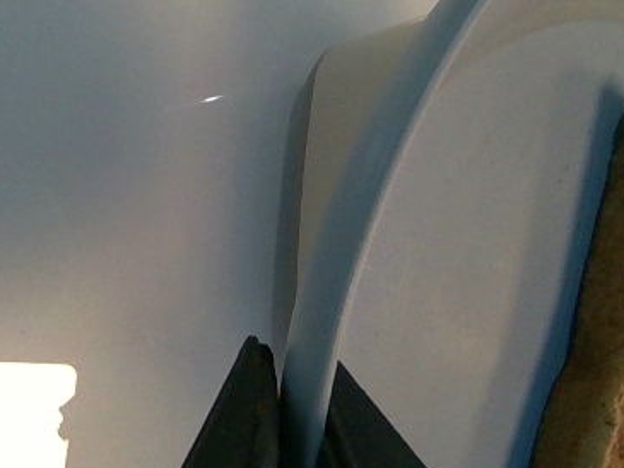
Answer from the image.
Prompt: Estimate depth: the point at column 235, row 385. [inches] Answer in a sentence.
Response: That's 3.4 in.

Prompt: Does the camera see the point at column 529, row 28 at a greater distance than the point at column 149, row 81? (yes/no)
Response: no

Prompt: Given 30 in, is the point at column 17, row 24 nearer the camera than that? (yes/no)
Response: yes

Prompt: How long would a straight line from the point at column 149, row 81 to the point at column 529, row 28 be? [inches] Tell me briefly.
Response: Around 11.6 in, point to point.

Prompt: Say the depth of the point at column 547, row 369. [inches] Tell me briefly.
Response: 5.9 in from the camera.

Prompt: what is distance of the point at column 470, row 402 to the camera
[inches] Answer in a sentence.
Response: That's 5.3 in.

